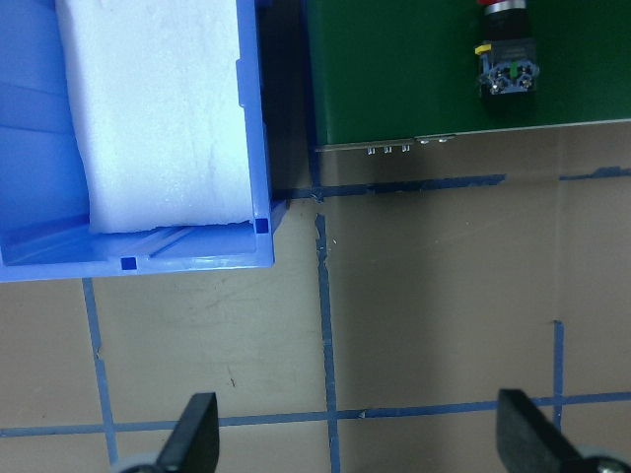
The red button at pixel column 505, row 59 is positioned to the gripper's right.
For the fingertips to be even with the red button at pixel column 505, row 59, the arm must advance 0.201 m.
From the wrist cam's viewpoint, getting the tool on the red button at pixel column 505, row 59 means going up.
